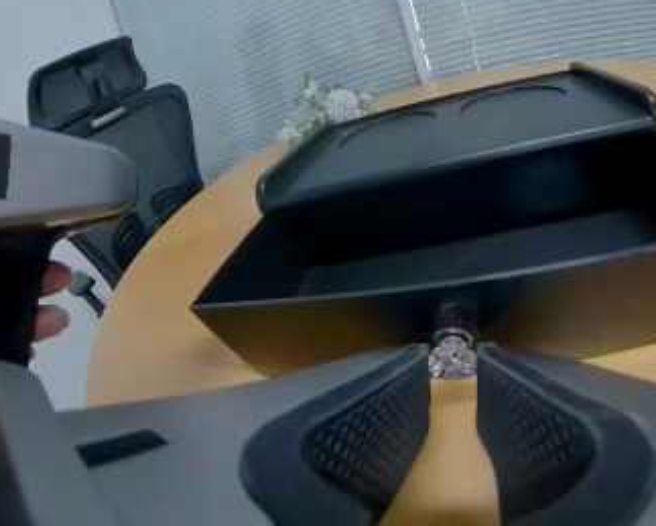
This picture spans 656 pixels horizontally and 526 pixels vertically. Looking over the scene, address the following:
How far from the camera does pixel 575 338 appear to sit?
9.9 centimetres

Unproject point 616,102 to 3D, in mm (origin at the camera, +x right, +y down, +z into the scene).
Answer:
(153, -86, 102)

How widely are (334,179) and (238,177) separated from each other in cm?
48.1

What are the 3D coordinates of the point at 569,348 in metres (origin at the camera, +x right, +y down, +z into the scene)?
(0.096, 0.042, 0.103)

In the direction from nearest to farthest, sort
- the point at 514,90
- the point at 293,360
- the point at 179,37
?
the point at 293,360 < the point at 514,90 < the point at 179,37

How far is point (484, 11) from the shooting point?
0.58m

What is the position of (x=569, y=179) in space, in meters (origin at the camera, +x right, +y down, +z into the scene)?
(0.118, -0.039, 0.117)

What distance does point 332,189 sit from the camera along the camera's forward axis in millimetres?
172

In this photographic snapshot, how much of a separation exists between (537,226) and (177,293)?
1.057 ft

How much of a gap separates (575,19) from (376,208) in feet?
3.09

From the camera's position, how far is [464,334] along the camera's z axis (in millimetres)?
102

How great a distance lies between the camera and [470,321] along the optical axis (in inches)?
4.12

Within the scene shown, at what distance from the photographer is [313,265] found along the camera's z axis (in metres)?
0.22

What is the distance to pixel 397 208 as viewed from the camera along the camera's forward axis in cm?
16.4

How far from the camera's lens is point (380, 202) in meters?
0.17

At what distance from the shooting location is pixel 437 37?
68.4 cm

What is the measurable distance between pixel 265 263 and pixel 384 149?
10.2 cm

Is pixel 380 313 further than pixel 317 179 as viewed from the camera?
No

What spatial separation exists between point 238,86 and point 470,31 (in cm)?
78.1

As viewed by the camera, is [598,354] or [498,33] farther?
[498,33]

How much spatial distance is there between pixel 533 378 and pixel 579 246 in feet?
0.32

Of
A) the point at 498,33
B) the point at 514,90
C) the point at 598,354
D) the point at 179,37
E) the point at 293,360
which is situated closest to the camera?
the point at 598,354
